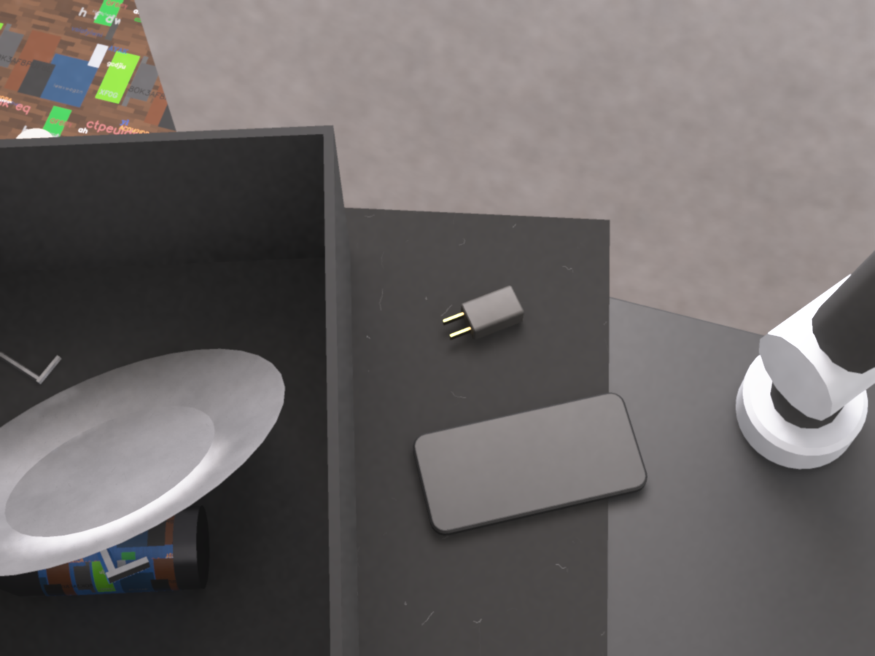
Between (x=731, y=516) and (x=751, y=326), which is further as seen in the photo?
(x=751, y=326)

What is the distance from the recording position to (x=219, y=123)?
1.566 metres

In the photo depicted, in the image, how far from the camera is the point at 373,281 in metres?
1.036

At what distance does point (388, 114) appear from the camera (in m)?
1.451

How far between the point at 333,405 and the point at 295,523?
17.2cm

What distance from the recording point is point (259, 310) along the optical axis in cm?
102.4

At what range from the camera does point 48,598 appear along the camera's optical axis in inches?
36.81

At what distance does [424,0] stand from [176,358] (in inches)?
17.85

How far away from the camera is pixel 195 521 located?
90.2 centimetres

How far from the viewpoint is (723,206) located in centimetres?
142.7

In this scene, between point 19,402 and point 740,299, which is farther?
point 740,299

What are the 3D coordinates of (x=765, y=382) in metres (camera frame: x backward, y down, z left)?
(-0.964, 0.037, -0.226)

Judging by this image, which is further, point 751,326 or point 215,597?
point 751,326

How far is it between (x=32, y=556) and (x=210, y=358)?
0.212 m

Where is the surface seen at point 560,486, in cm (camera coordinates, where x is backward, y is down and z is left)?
(-96.0, 10.9, -8.4)

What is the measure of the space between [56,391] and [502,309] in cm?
32.4

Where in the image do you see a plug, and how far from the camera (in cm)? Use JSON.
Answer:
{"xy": [488, 313], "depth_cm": 100.6}

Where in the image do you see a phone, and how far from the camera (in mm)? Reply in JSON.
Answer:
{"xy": [529, 463], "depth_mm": 967}

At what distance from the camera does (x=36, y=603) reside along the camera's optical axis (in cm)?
93.4
